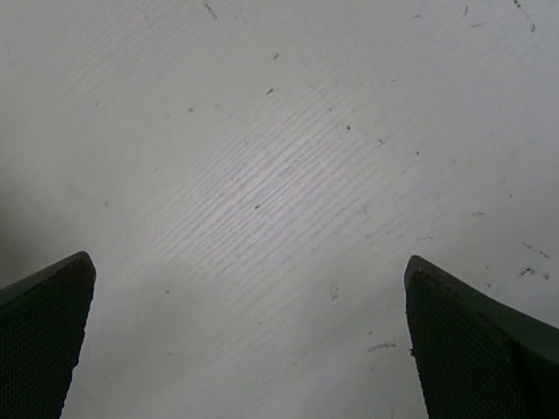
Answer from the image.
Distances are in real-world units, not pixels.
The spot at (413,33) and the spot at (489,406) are 24.9 centimeters apart.
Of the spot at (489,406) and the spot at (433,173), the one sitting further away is the spot at (433,173).
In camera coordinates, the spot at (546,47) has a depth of 28.0 centimeters.
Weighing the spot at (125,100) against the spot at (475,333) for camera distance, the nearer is the spot at (475,333).
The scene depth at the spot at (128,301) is 32.2 centimeters.
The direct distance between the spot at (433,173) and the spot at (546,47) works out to 9.0 centimeters.
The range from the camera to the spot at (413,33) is 29.8 centimeters.
